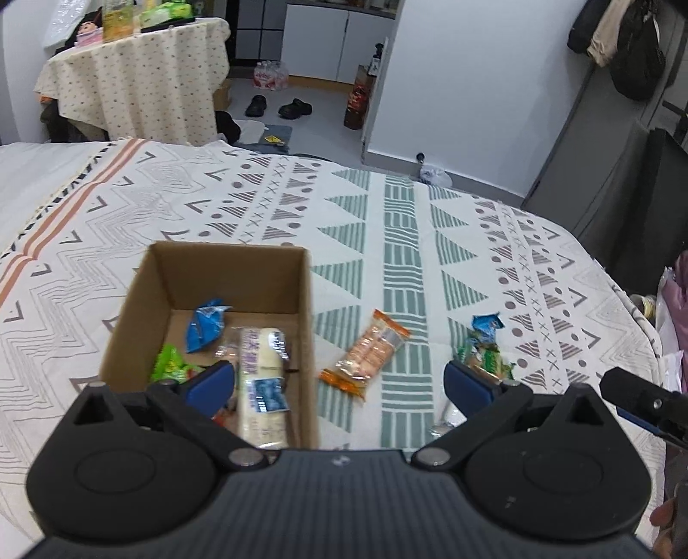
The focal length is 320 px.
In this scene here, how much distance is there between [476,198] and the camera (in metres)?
0.589

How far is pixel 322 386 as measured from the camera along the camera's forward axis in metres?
0.302

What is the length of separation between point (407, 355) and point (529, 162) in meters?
1.543

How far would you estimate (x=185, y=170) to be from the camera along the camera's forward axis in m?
0.516

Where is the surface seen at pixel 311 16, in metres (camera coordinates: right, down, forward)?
(-0.214, -2.059, 1.782)

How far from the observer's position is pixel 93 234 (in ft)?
1.259

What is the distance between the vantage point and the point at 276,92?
6.744ft

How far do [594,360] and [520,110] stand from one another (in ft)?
4.328

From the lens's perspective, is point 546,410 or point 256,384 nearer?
point 546,410

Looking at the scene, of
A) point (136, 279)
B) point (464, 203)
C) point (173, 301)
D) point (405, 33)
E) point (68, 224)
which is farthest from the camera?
point (405, 33)

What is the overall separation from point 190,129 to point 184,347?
28.50 inches

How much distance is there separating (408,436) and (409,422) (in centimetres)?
1.5

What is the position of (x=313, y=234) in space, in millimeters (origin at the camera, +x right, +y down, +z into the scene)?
(-37, -72, 451)

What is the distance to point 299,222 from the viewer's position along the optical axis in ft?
1.526

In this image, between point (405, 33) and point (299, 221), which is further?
point (405, 33)

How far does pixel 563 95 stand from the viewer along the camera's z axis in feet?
3.385

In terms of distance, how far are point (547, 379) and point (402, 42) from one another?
1343mm

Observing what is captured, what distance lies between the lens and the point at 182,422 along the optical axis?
0.069 metres

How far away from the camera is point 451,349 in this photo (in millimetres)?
355

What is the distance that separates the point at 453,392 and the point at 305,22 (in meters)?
2.701

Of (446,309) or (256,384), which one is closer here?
(256,384)

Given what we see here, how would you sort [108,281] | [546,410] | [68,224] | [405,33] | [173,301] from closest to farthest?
1. [546,410]
2. [173,301]
3. [108,281]
4. [68,224]
5. [405,33]

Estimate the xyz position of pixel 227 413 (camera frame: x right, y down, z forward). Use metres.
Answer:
(-0.100, 0.114, 0.257)
